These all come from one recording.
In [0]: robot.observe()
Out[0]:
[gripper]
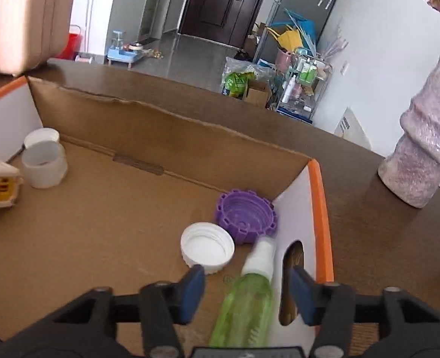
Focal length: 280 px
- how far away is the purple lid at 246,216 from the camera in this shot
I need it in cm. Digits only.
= 23.5
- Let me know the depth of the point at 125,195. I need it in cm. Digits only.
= 24.4
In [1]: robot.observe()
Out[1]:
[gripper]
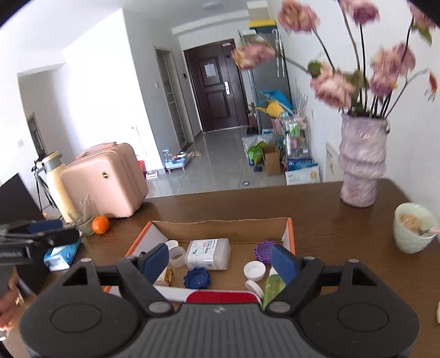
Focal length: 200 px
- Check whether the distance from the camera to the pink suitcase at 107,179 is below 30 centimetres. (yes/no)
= No
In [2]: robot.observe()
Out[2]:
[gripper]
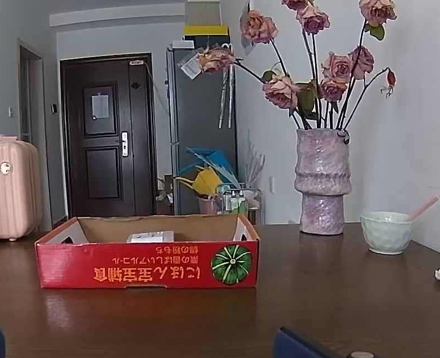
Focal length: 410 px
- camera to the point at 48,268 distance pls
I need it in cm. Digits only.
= 54.7
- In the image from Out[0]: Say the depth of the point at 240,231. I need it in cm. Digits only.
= 21.8
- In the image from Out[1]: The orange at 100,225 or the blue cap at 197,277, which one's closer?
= blue cap
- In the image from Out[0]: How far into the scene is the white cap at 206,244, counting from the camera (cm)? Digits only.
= 20.6
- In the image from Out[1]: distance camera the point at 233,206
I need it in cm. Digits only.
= 58.8
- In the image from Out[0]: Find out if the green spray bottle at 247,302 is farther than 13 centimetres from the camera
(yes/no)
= Yes
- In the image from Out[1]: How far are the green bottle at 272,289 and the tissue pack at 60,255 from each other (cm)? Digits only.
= 57.7
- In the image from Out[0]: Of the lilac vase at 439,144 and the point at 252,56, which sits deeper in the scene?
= point at 252,56
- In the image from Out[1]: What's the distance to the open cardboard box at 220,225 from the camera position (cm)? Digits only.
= 42.8
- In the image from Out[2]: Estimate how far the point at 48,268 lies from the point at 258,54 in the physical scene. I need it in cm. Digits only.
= 215.4
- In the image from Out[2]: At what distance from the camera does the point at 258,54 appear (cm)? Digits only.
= 244.7
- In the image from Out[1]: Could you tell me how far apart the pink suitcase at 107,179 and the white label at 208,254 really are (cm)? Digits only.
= 40.1
